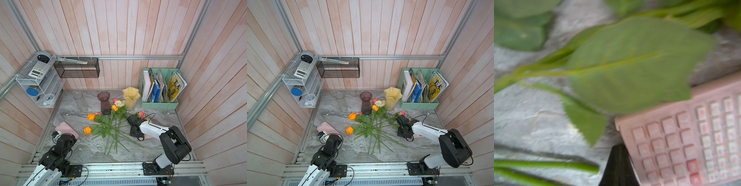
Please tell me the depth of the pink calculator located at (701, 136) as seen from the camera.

around 0.078 m

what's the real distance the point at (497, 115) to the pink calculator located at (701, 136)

around 0.169 m

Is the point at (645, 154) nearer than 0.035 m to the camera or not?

no

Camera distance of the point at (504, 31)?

around 0.071 m

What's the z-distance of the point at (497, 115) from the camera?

around 0.091 m

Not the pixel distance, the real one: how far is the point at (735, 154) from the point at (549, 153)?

around 0.160 m

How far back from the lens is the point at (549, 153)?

around 0.101 m

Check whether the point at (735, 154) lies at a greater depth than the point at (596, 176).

no

